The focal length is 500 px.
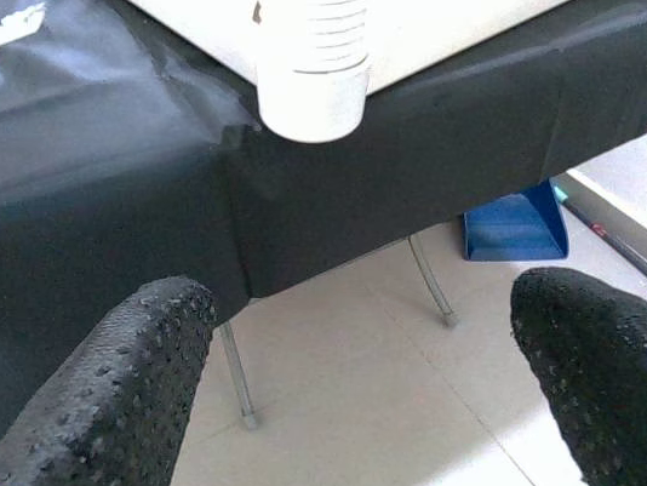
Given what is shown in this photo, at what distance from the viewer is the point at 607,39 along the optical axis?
1.096 ft

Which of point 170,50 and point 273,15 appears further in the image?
point 170,50

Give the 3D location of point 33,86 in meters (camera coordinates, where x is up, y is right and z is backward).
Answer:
(0.087, -0.161, -0.275)

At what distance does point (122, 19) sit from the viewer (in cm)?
33.1

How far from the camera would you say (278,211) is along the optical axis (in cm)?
27.2

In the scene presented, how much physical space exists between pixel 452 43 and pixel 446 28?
0.012 m

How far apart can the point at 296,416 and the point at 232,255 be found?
708mm

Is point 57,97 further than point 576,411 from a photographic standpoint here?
Yes

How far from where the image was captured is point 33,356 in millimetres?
236

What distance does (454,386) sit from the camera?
95.3 cm

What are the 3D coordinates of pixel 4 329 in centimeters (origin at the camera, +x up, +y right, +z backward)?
(-3.9, -14.5, -22.5)

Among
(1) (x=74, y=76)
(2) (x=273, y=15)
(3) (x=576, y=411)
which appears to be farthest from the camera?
(1) (x=74, y=76)

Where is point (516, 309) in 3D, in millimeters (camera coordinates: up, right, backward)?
(-14, 40, -101)

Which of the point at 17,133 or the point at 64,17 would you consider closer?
the point at 17,133

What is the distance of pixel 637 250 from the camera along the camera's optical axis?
3.691ft

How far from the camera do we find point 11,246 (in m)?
0.216

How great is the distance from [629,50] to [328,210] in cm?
25.0

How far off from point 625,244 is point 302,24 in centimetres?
118.4

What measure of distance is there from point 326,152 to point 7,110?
167 millimetres

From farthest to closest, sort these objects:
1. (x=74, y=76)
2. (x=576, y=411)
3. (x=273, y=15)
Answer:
(x=74, y=76)
(x=273, y=15)
(x=576, y=411)

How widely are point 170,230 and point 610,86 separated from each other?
1.058 feet

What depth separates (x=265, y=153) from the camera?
0.823ft

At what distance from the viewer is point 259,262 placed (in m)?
0.285
